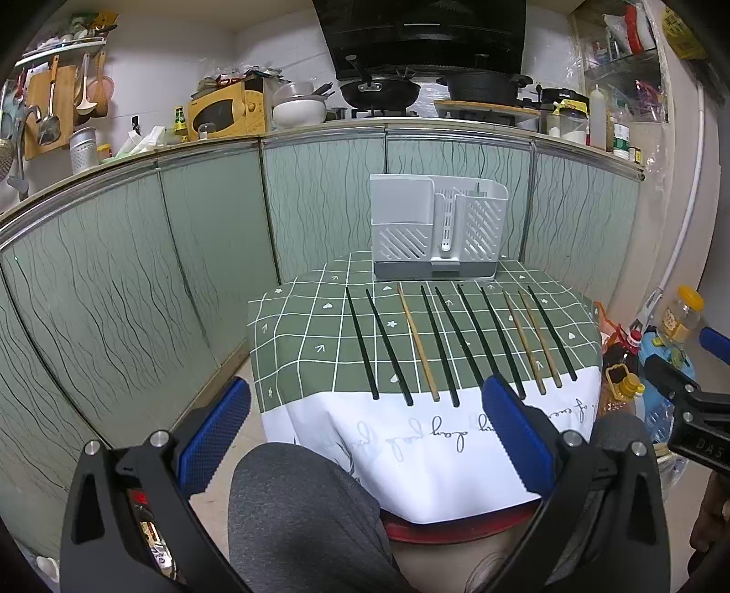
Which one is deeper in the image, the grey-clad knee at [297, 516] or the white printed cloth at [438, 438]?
The white printed cloth.
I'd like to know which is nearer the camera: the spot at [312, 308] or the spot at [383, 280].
The spot at [312, 308].
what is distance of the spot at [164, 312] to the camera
Roughly 59.0cm.
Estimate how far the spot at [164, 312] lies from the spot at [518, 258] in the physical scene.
Roughly 105.8cm.
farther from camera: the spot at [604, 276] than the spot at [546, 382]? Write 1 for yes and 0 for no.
1
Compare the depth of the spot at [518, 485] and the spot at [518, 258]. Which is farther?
The spot at [518, 258].
